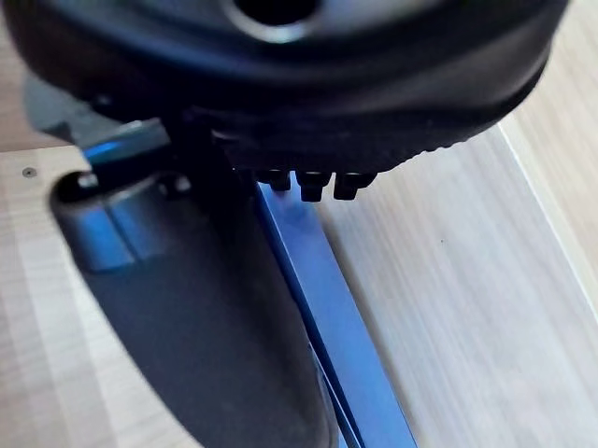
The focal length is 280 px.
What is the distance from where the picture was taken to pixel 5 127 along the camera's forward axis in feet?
0.994

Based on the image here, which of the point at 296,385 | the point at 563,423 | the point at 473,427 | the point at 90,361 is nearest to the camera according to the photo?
the point at 296,385

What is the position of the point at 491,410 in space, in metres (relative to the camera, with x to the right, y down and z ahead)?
(0.113, 0.112, 0.169)

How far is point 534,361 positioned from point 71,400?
42.2 cm

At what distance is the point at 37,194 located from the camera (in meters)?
0.339

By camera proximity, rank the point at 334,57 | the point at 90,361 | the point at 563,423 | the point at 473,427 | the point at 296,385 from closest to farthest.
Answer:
1. the point at 334,57
2. the point at 296,385
3. the point at 563,423
4. the point at 473,427
5. the point at 90,361

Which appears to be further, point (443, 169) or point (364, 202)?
point (364, 202)

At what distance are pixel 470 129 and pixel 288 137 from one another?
41 millimetres

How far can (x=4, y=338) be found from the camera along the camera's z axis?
0.965 ft

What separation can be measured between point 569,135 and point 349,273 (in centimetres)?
16.6

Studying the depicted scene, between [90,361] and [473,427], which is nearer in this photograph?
[473,427]

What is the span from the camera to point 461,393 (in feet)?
0.609

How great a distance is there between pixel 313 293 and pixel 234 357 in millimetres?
117

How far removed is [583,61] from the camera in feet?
0.546

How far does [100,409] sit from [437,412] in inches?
13.61

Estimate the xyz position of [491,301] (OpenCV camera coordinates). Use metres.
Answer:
(0.101, 0.040, 0.152)

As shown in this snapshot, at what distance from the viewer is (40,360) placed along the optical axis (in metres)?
0.301

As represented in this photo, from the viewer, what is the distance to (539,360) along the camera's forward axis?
0.455ft

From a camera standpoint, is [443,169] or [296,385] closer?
[296,385]

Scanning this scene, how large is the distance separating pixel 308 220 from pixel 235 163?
0.103 m

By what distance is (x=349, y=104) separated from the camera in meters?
0.050

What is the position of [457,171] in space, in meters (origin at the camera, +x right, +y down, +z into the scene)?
(0.081, -0.029, 0.149)

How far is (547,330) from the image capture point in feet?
0.436
